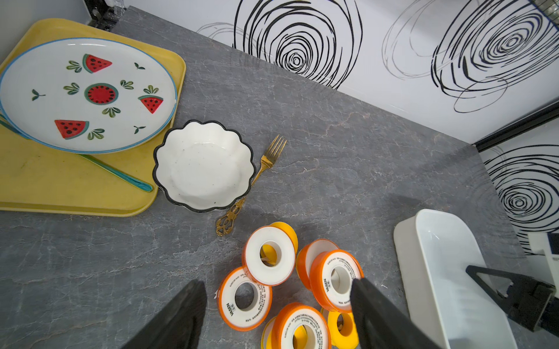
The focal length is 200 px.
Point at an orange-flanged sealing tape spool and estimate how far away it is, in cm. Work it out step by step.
Location: (245, 319)
Endpoints: (220, 286), (265, 317)
Apparent size = sqrt((265 - 220)^2 + (317 - 286)^2) = 55 px
Physical size: about 7.1 cm
Distance = focal length * physical size / apparent size = 200 * 7.1 / 55 = 25.8 cm
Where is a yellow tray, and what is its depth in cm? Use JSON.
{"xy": [49, 181], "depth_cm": 24.8}
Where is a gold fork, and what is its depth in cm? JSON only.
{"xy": [224, 223], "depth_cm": 30.1}
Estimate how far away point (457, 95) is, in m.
0.58
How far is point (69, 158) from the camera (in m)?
0.26
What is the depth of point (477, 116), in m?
0.64
